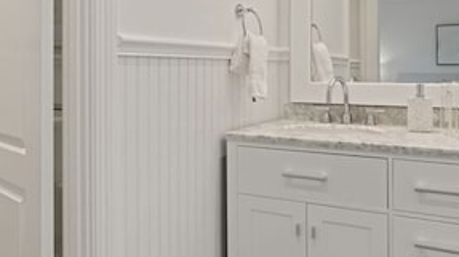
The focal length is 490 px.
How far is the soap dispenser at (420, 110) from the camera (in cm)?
207.0
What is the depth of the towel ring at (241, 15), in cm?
218.0
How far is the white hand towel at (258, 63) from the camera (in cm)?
205.5
